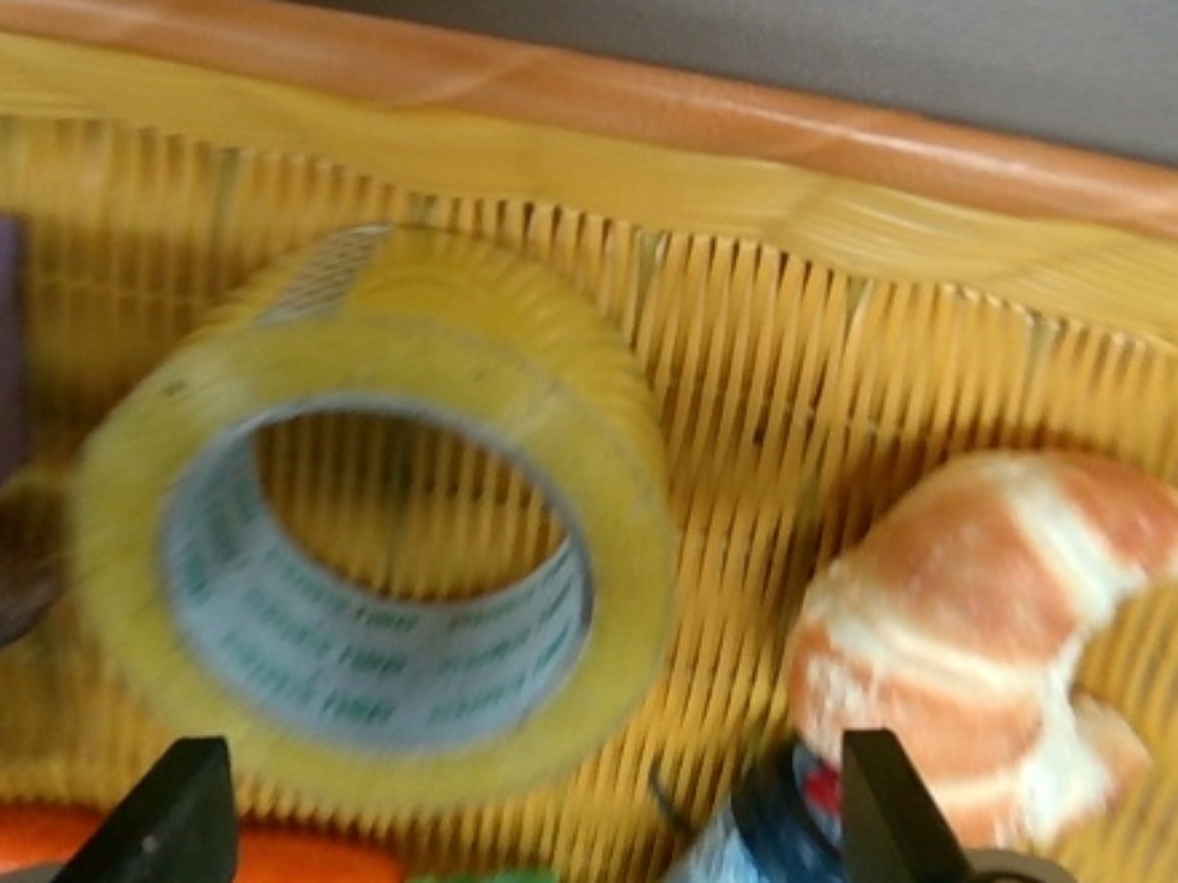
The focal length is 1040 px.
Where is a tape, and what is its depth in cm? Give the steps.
Position in the image: (373, 702)
Edge pixels: (180, 732), (622, 343)
Size in pixels = sqrt((622 - 180)^2 + (732 - 343)^2) = 589 px
Real size: about 11.8 cm
Depth = focal length * real size / size in pixels = 1040 * 11.8 / 589 = 20.8 cm
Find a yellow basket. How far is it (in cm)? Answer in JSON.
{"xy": [860, 298], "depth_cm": 21.4}
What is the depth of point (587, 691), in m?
0.199
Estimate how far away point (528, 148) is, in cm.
15.6
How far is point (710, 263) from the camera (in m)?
0.212
